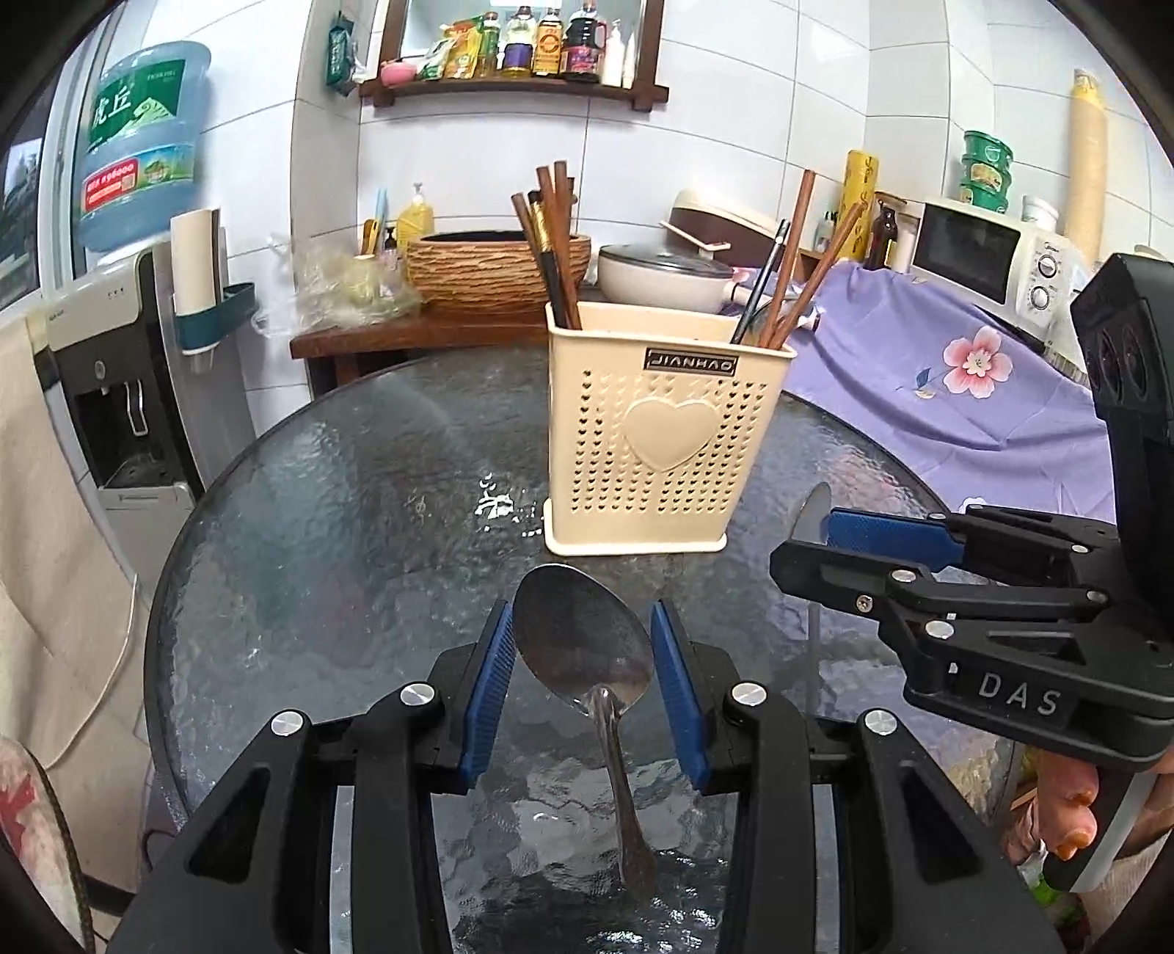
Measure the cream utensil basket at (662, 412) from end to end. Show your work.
Actual span ~ 17.0 cm
Edge pixels: (667, 552), (671, 310)
Apparent span = sqrt((671 - 667)**2 + (552 - 310)**2) = 242 px
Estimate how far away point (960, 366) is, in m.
0.644
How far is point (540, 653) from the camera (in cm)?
12.1
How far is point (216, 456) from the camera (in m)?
0.662
